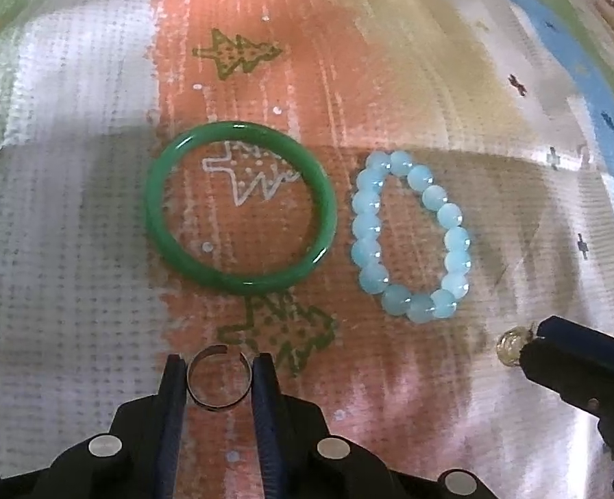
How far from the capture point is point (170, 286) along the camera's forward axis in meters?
0.138

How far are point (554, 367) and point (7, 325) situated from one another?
0.644ft

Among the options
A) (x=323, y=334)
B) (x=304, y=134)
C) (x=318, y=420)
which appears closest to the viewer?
(x=318, y=420)

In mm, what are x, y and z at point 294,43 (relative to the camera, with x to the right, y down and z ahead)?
(-2, -107, 202)

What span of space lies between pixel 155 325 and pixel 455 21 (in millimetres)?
284

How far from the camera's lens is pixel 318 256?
0.157m

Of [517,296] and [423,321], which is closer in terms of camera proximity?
[423,321]

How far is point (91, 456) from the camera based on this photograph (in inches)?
2.60

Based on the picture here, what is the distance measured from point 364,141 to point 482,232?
0.070m

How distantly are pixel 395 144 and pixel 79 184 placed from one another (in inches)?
5.49

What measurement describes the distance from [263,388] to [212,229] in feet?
0.230

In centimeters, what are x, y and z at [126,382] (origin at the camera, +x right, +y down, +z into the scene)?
(-5.6, 4.2, 11.9)

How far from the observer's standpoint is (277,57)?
0.195 metres

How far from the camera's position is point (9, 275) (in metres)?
0.117

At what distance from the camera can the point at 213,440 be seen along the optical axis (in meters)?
0.122

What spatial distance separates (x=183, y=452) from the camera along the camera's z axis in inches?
4.61

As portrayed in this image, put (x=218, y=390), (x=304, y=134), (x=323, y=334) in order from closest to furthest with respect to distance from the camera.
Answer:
(x=218, y=390) < (x=323, y=334) < (x=304, y=134)

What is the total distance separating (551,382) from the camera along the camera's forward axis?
0.138 meters

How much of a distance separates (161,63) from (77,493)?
176 mm

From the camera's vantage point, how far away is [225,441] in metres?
0.123

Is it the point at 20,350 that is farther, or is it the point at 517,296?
the point at 517,296

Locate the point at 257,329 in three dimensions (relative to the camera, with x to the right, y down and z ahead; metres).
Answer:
(-0.017, 0.027, 0.142)

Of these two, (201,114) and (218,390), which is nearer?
(218,390)
